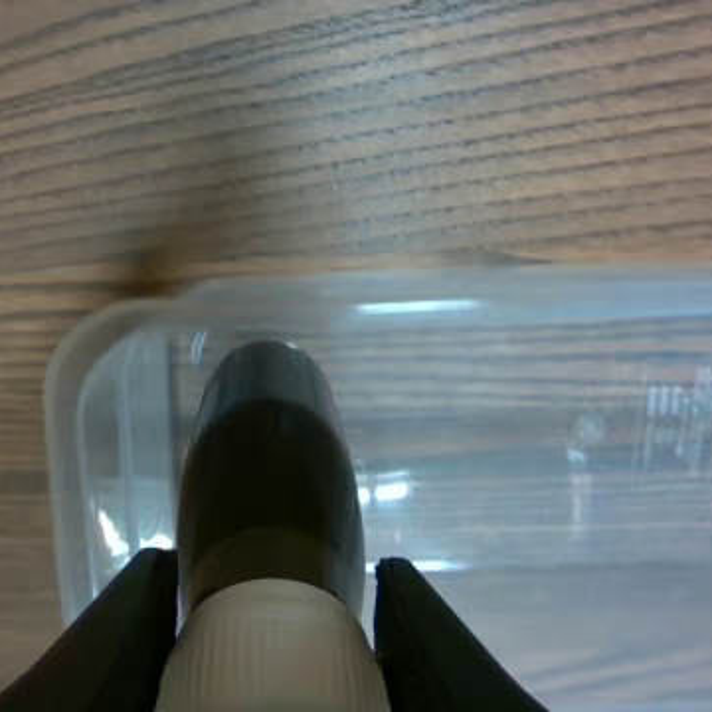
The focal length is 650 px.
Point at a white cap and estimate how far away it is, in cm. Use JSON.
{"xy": [273, 653], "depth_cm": 7.4}
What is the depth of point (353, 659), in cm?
7.8
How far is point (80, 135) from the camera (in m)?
0.20
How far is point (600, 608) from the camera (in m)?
0.25
